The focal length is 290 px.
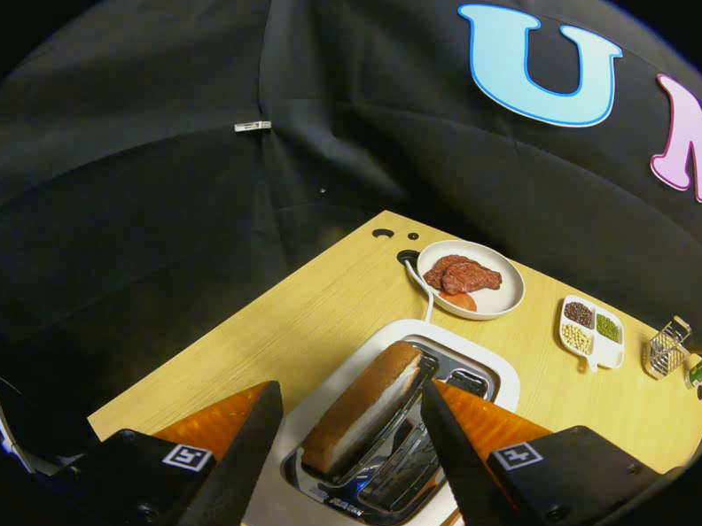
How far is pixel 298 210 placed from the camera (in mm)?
789

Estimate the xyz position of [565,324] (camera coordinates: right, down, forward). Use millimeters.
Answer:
(361, 115, 384)

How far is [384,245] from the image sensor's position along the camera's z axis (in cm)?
58.4

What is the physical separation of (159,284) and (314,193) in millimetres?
483

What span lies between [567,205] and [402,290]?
1.296ft

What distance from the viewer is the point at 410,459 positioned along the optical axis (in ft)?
0.393

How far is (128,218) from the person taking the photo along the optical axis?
1.527ft

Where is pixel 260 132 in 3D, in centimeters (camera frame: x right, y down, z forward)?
(-22.9, -37.9, 64.0)

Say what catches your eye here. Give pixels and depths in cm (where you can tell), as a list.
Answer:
- bowl (471, 280): 46.2 cm
- wire basket (667, 349)
- bread (362, 407)
- toaster (404, 440): 12.7 cm
- pale wooden table (279, 332): 39.8 cm

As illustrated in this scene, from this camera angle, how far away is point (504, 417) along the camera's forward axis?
0.090 metres

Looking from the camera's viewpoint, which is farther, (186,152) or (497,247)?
(497,247)

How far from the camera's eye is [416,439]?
5.05 inches

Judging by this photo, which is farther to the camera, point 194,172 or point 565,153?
point 194,172

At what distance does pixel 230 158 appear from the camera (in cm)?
61.2

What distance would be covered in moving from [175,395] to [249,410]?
11.57 inches

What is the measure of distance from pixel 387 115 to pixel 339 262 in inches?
15.60

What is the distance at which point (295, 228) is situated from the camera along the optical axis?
81.4cm

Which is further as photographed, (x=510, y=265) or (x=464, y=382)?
(x=510, y=265)
